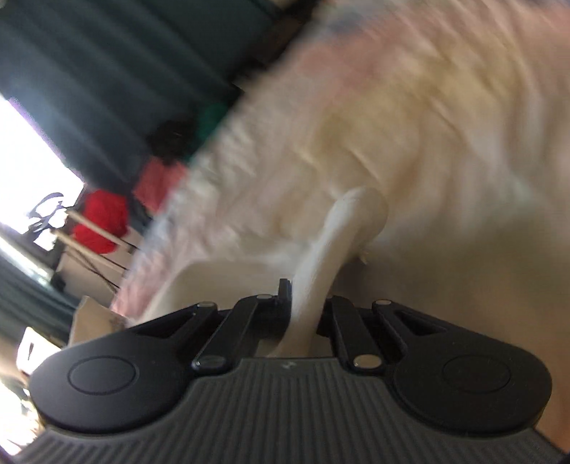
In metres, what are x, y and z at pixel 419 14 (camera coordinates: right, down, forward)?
(0.248, -0.403, 0.328)

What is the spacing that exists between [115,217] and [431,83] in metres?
1.372

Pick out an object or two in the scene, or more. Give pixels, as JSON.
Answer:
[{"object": "cream sweatshirt", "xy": [333, 243]}]

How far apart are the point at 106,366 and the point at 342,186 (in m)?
0.251

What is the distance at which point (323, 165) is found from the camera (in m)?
0.304

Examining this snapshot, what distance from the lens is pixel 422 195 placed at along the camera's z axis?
198 mm

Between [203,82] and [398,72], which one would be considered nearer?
[398,72]

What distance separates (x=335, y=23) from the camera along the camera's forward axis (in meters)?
0.545

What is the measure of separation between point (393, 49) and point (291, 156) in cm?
24.4

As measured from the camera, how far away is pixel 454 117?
0.206 metres

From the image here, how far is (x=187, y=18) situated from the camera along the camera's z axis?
1.208m

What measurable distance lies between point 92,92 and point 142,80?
0.319 meters

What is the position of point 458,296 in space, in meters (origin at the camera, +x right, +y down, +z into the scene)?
(0.111, 0.042, 0.143)

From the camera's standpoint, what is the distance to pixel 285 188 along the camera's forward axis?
33.4 centimetres

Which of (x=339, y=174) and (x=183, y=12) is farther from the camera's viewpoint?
(x=183, y=12)

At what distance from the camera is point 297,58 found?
22.55 inches

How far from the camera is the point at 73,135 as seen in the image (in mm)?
1102

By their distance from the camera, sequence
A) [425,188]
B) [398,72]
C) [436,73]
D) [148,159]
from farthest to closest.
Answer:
[148,159], [398,72], [436,73], [425,188]
